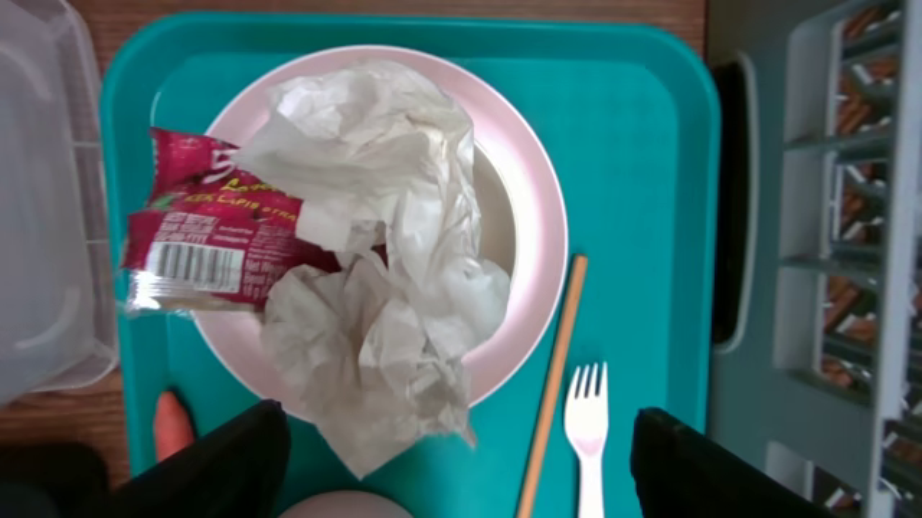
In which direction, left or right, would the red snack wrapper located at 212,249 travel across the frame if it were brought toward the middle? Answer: right
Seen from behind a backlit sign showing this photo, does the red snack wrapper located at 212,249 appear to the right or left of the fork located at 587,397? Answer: right
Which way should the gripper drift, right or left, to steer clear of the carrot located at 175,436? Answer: right
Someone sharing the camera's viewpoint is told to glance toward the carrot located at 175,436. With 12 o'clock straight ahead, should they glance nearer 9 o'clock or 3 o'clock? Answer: 9 o'clock
